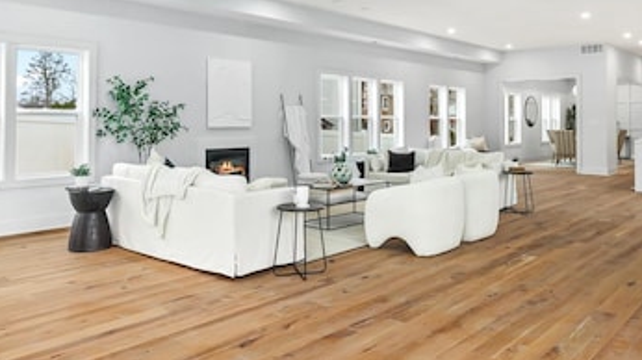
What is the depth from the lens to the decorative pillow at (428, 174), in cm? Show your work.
Opposite edges: (410, 178), (445, 170)
True size across the view ≈ 38.1 cm
Apparent size = √((445 − 410)² + (178 − 170)²) = 36 px
Focal length ≈ 560 px
Distance from the camera = focal length × true size / apparent size = 560 × 38.1 / 36 = 592.7 cm
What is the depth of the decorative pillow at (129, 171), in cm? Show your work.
Opposite edges: (111, 169), (146, 172)
True size across the view ≈ 34.4 cm
Apparent size = √((146 − 111)² + (172 − 169)²) = 35 px
Distance from the camera = focal length × true size / apparent size = 560 × 34.4 / 35 = 550.4 cm
